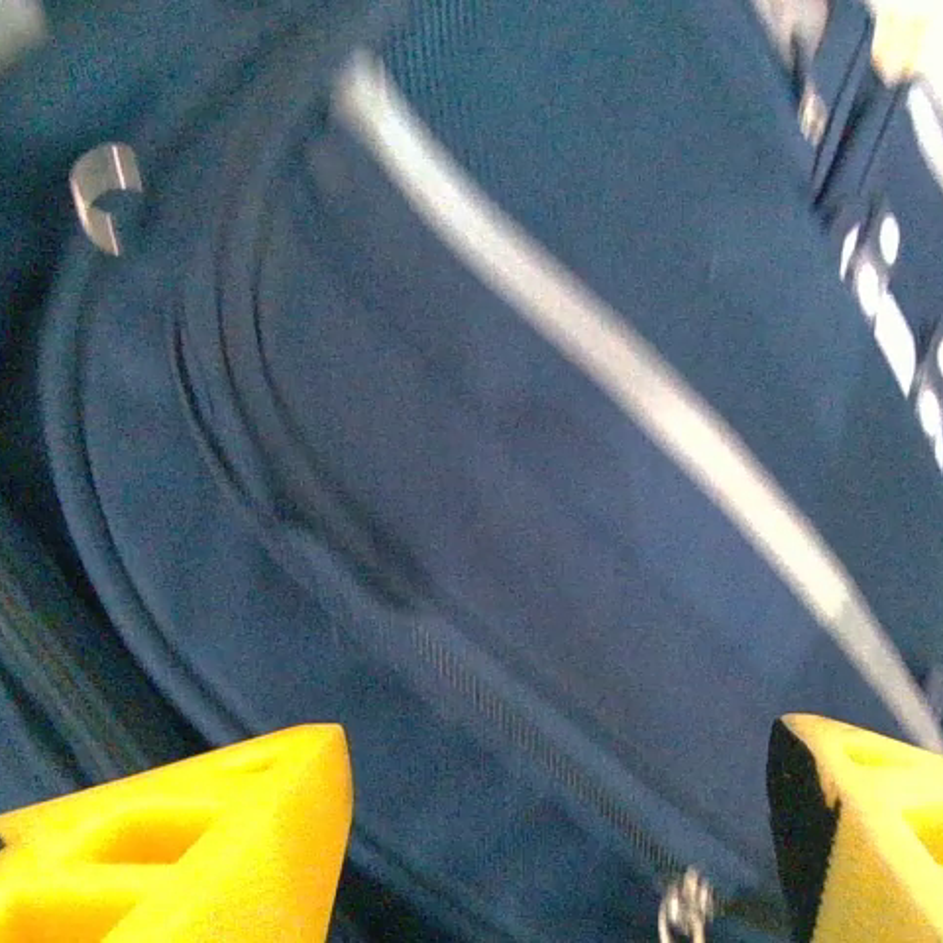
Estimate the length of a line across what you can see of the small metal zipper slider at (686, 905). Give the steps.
Actual span ≈ 1.0 cm
Edge pixels: (661, 905), (714, 905)
Span in pixels = 714 - 661 = 53 px
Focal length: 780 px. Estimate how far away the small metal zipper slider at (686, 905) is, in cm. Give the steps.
Distance from the camera = focal length * actual span / span in pixels = 780 * 1.0 / 53 = 14.7 cm
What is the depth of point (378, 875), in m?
0.136
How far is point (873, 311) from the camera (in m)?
0.271
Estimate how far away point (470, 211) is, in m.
0.136
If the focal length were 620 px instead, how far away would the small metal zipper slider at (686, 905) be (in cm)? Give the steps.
Distance from the camera = focal length * actual span / span in pixels = 620 * 1.0 / 53 = 11.7 cm
